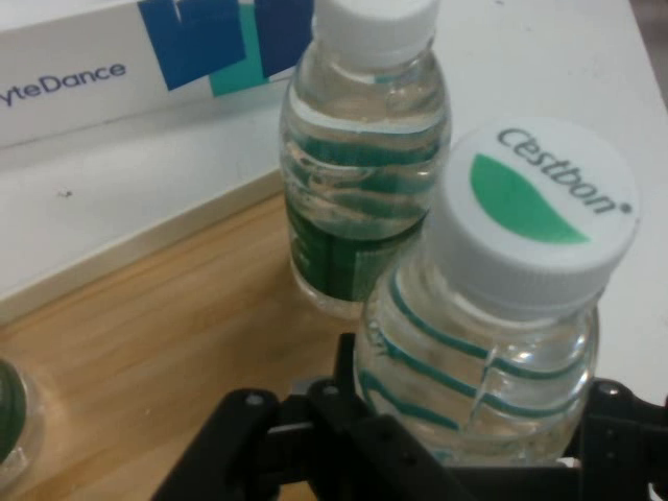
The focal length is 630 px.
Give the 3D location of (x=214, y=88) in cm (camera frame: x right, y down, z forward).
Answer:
(-6.6, -8.9, 34.9)

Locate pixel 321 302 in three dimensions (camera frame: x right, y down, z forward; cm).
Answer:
(-0.6, 2.4, 28.6)

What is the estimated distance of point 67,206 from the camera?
328 millimetres

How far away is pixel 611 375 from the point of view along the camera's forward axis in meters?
0.295

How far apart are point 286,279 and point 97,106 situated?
0.136 meters

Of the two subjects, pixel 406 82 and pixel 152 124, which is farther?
pixel 152 124

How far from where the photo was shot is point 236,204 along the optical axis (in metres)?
0.324

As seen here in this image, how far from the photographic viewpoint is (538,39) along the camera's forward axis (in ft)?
1.248

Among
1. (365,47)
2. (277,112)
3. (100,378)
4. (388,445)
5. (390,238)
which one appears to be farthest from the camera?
(277,112)

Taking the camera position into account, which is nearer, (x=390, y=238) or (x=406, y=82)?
(x=406, y=82)

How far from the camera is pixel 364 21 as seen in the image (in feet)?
0.502

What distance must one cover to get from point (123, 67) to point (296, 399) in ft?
0.775

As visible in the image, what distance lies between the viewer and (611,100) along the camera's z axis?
36.2 cm

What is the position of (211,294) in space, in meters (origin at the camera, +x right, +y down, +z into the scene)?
(-0.060, 0.022, 0.307)

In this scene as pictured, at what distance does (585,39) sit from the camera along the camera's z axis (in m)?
0.381

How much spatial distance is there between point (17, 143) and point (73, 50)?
0.225 feet

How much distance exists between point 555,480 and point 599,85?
31.3cm

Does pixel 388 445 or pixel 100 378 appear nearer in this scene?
pixel 388 445

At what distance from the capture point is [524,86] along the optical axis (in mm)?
366

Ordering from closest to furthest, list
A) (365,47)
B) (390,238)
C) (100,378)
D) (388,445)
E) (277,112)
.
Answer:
(388,445) < (365,47) < (390,238) < (100,378) < (277,112)

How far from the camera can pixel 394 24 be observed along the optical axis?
15.4 cm

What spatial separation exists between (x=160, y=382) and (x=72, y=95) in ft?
0.501

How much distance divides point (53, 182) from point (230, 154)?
0.302ft
